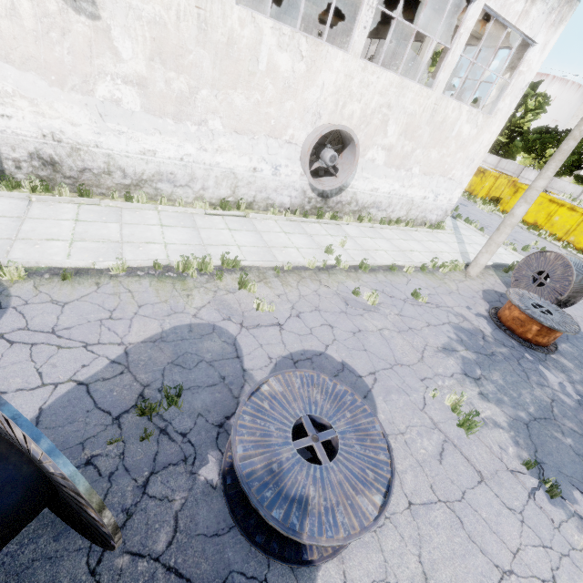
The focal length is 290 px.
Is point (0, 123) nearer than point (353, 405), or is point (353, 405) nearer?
point (353, 405)

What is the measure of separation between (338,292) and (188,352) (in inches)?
175

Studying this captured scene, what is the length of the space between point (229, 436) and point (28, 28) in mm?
9364

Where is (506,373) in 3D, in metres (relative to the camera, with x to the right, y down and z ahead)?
(5.38, 2.07, 7.30)

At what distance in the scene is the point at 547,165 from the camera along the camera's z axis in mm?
9664

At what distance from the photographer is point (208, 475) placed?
3.80m

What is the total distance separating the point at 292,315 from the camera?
6.83 metres

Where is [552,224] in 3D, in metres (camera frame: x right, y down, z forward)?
(20.65, -5.30, 23.06)

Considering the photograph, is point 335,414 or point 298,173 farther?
point 298,173

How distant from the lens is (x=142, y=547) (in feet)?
10.2

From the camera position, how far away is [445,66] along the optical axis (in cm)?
1069

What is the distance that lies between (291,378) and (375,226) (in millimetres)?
10806

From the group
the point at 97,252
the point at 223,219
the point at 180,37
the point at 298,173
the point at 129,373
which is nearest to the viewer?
the point at 129,373

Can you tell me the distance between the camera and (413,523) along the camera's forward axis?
158 inches

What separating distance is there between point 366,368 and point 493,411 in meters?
2.83

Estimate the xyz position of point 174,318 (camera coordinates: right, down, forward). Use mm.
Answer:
(-2315, 532, 5766)

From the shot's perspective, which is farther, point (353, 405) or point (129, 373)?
point (129, 373)

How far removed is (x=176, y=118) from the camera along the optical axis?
8.37m

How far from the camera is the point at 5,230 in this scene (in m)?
6.46

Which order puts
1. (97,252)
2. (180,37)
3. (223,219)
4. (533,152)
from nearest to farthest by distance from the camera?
(97,252), (180,37), (223,219), (533,152)

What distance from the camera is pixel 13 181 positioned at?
7676 millimetres

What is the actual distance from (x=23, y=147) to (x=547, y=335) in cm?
1522

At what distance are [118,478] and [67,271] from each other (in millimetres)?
4401
